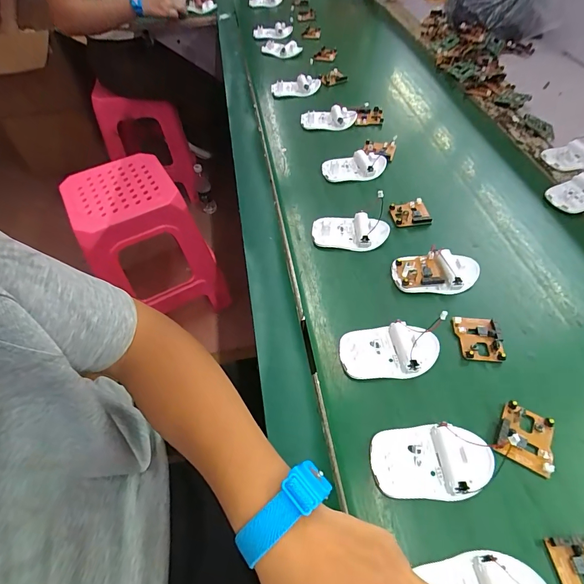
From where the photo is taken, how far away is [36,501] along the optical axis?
0.330m

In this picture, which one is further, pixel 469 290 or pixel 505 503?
pixel 469 290

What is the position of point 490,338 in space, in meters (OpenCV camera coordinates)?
(0.206, 0.048, 0.378)

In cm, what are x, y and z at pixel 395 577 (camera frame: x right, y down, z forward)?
(6.0, 16.5, 21.1)

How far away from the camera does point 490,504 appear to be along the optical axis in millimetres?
294

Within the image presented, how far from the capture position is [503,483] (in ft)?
0.991

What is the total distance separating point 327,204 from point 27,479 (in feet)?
1.630

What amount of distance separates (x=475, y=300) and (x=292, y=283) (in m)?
0.210

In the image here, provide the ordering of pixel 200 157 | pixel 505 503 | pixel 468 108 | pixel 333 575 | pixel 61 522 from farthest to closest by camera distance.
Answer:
pixel 200 157
pixel 468 108
pixel 61 522
pixel 505 503
pixel 333 575

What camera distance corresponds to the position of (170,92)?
1429 millimetres

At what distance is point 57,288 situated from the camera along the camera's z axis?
277 millimetres

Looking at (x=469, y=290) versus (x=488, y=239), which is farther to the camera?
(x=488, y=239)

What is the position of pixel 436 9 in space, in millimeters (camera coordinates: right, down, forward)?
(377, -737, 955)

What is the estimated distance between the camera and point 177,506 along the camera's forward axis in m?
0.401

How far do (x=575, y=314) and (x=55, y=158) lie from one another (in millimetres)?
2077

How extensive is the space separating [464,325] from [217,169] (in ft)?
4.508

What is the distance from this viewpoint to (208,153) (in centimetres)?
152.2

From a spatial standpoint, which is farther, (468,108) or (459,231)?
(468,108)

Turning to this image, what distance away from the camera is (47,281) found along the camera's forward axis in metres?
0.271

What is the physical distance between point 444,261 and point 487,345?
0.109m

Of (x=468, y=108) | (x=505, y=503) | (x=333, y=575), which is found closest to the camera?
(x=333, y=575)

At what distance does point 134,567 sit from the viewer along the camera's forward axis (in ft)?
1.235

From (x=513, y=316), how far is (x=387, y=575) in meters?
0.307
